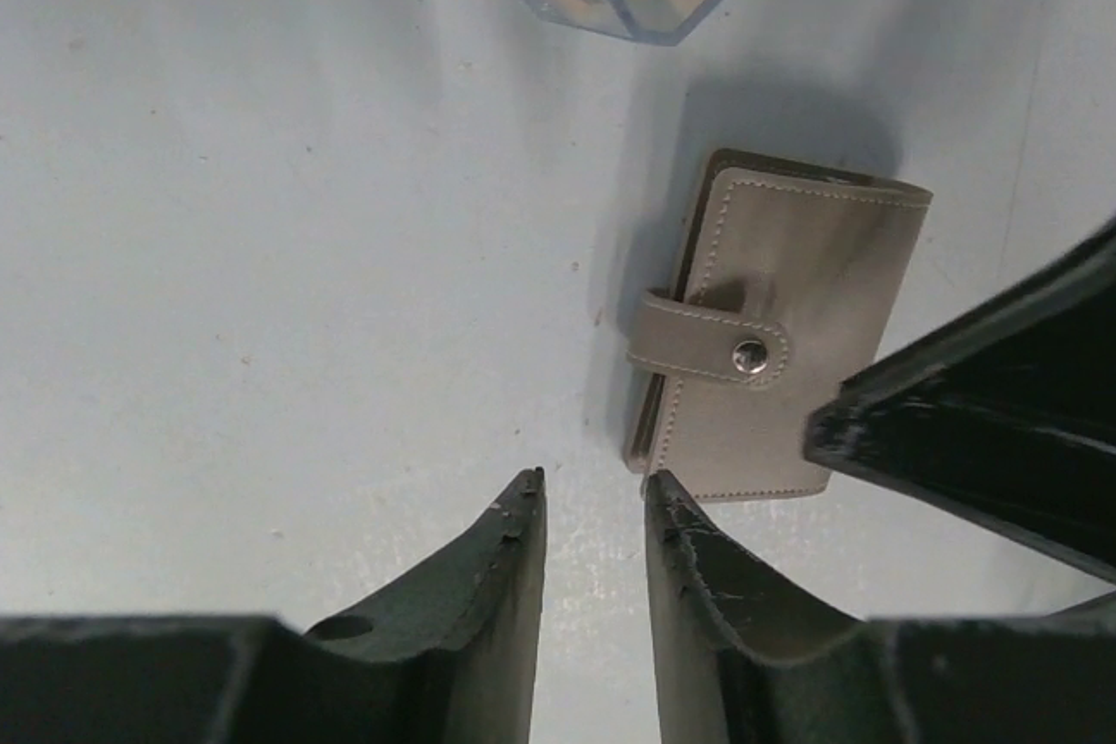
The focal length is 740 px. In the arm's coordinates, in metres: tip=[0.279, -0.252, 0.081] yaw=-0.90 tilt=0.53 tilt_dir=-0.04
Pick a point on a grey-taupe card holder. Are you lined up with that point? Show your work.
Grey-taupe card holder: at (760, 329)
Where the gripper would land: (503, 348)
Error right in the image ≈ 0.069 m
Error up in the image ≈ 0.004 m
Image right, in the arm's axes = (cos(yaw), sin(yaw)) = (cos(-0.90), sin(-0.90)) = (0.622, -0.783)
Image up, in the arm's axes = (-sin(yaw), cos(yaw)) = (0.783, 0.622)
Move = error right × image right + error up × image up = 0.069 × (0.622, -0.783) + 0.004 × (0.783, 0.622) = (0.046, -0.052) m
New position = tip + move = (0.279, -0.252) + (0.046, -0.052) = (0.325, -0.304) m
Length of the move = √(0.046² + (-0.052)²) = 0.069 m
Lined up (within 0.02 m)? 0.069 ≥ 0.02, so no
